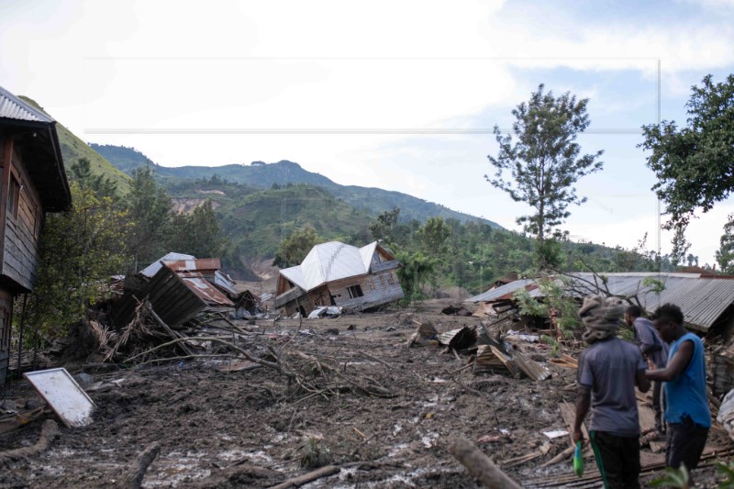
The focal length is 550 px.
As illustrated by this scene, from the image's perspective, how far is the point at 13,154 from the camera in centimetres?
942

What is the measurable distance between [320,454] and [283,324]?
20.5 meters

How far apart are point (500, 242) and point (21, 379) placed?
5394cm

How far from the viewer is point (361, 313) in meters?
34.0

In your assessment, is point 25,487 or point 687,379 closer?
point 687,379

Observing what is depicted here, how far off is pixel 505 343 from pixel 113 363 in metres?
8.61

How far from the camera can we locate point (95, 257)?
14.1 m

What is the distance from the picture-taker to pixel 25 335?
45.0 feet

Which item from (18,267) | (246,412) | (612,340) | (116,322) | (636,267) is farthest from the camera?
(636,267)

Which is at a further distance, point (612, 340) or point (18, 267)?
point (18, 267)

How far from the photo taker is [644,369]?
394 centimetres

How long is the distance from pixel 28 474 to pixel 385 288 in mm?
30920

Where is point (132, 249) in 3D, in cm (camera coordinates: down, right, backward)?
(35, -1802, -4250)

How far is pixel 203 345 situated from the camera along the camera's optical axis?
1434cm

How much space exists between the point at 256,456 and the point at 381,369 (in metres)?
5.45

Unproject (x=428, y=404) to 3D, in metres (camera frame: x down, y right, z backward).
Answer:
(2.54, 0.98, -8.79)

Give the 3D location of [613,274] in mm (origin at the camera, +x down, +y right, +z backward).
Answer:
(1140, 9279, -20828)

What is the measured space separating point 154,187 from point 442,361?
1890 inches

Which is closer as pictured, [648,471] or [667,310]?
[667,310]

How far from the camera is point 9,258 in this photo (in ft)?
30.4

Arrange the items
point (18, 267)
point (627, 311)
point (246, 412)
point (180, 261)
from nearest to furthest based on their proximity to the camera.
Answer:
1. point (627, 311)
2. point (246, 412)
3. point (18, 267)
4. point (180, 261)

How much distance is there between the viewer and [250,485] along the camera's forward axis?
541 centimetres

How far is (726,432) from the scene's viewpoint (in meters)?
5.95
